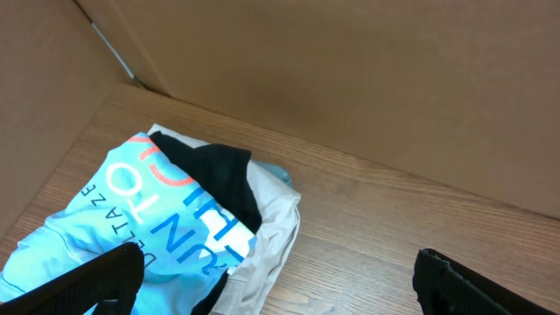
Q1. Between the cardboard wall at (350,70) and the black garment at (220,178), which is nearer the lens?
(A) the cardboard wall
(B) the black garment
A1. A

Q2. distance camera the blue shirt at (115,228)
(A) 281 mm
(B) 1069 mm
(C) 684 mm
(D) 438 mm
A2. A

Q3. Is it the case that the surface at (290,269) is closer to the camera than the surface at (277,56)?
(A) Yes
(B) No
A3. B

